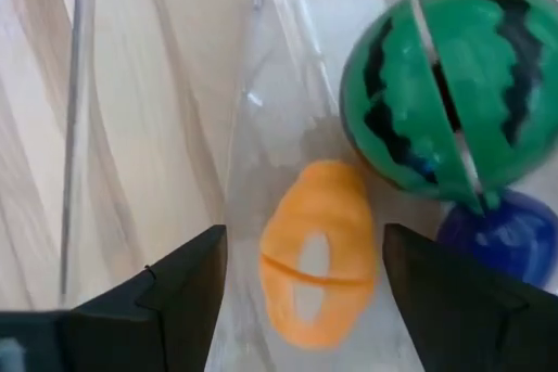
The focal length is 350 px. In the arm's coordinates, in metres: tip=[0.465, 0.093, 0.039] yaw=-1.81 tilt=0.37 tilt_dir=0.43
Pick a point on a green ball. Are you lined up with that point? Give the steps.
Green ball: pixel (490, 91)
Going straight down, the gripper lands at: (304, 237)
Offset right in the image ≈ 0.043 m
Offset up in the image ≈ 0.039 m
Image right, in the arm's axes = (cos(yaw), sin(yaw)) = (cos(-1.81), sin(-1.81)) = (-0.237, -0.972)
Image up, in the arm's axes = (-sin(yaw), cos(yaw)) = (0.972, -0.237)
Move = offset right × image right + offset up × image up = 0.043 × (-0.237, -0.972) + 0.039 × (0.972, -0.237) = (0.028, -0.051) m
Goal = tip + move = (0.465, 0.093) + (0.028, -0.051) = (0.493, 0.042) m
Distance to move = √(0.028² + (-0.051)²) = 0.058 m
Lined up (within 0.02 m)? 0.058 ≥ 0.02, so no
